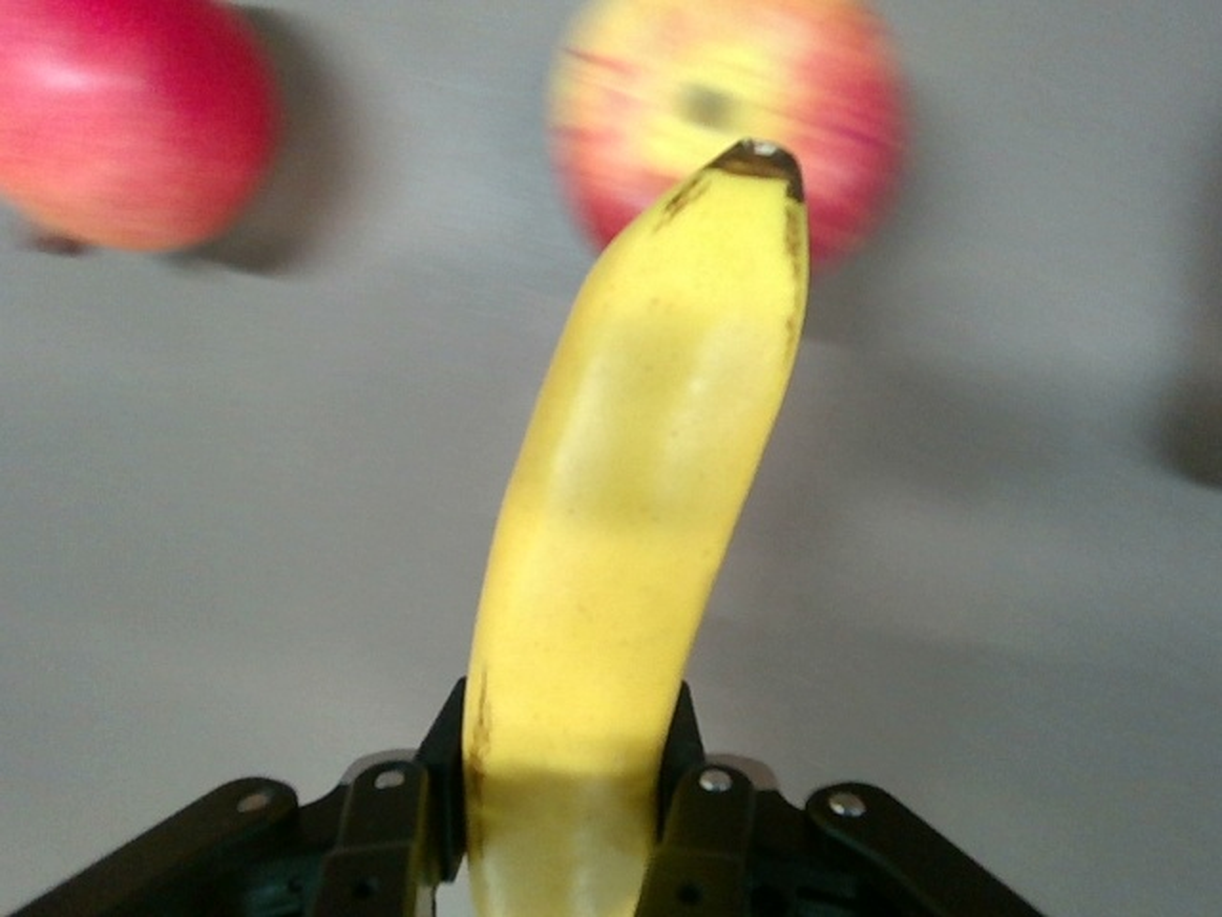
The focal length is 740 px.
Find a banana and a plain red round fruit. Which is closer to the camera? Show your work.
Banana: pixel (669, 377), depth ≈ 11.1 cm
Plain red round fruit: pixel (138, 104), depth ≈ 17.6 cm
Compare the depths: 11.1 < 17.6
Answer: banana
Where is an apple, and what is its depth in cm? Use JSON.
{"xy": [659, 81], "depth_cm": 14.3}
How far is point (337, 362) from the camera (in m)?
0.242
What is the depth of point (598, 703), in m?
0.120
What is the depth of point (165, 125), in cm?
18.1
